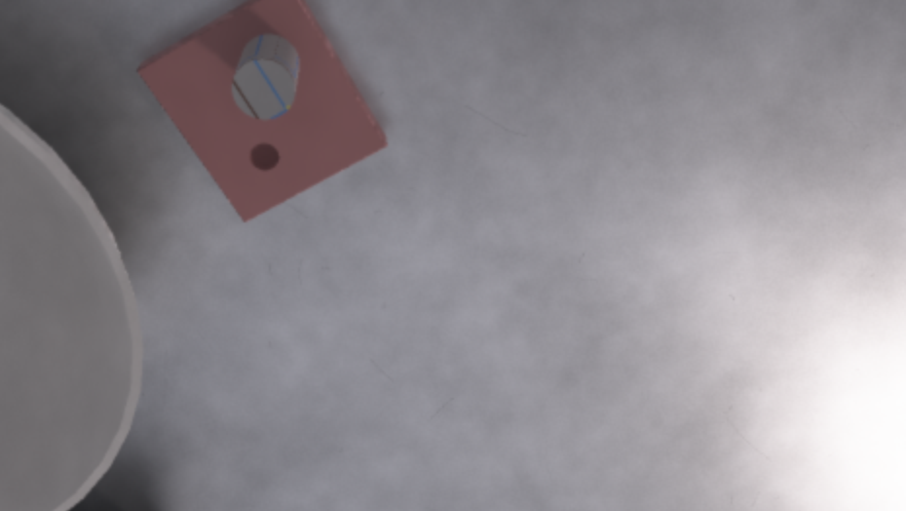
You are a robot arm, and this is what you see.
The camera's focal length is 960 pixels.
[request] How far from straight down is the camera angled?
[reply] Approx. 29°.
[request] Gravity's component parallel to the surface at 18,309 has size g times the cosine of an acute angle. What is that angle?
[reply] Approx. 79°.
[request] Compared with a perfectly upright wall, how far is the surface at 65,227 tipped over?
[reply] Approx. 48°.
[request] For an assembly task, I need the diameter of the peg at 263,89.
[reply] Approx. 1.8cm.
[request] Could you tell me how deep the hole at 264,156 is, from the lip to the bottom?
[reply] Approx. 0.4cm.
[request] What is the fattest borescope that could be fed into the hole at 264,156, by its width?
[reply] Approx. 0.9cm.
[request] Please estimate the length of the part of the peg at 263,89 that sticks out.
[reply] Approx. 2.6cm.
